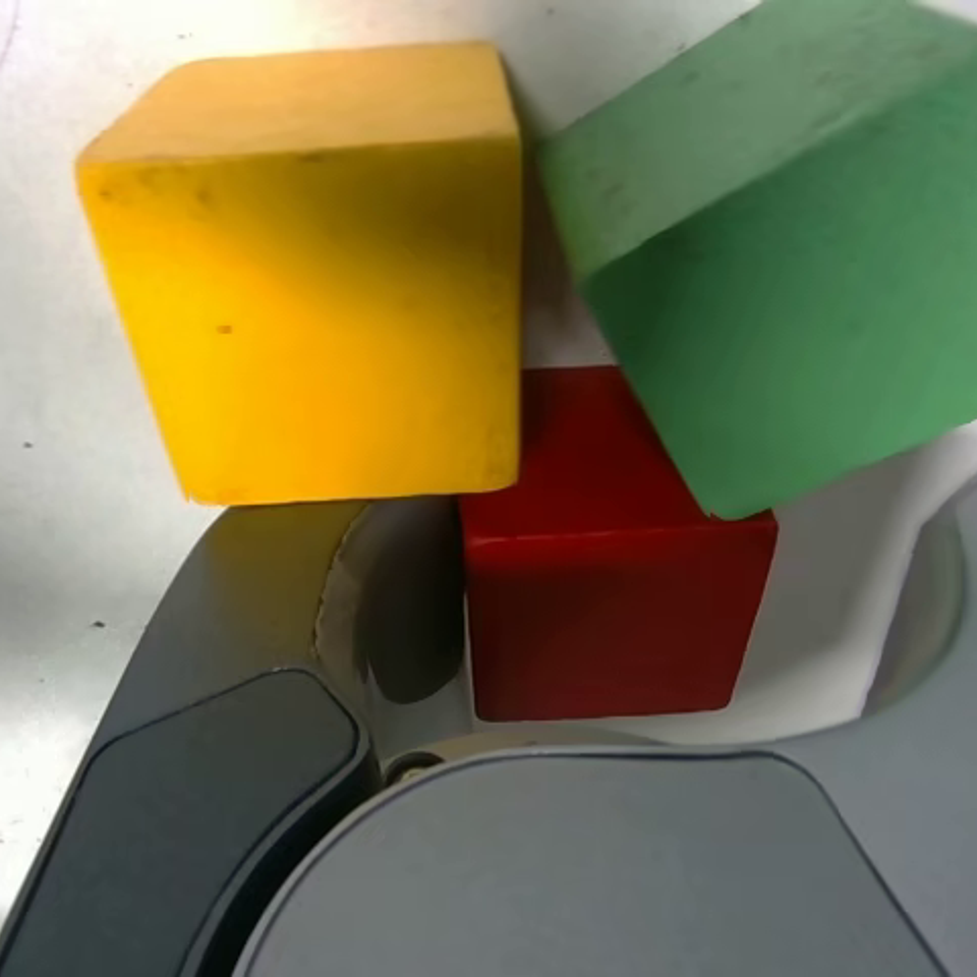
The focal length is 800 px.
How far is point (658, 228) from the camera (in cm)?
7.6
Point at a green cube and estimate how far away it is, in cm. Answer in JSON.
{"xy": [807, 243], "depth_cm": 7.6}
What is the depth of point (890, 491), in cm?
15.0
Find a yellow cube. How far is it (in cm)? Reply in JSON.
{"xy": [316, 277], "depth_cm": 7.8}
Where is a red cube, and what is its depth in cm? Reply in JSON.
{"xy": [613, 560], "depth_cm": 10.0}
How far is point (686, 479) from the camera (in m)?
0.094
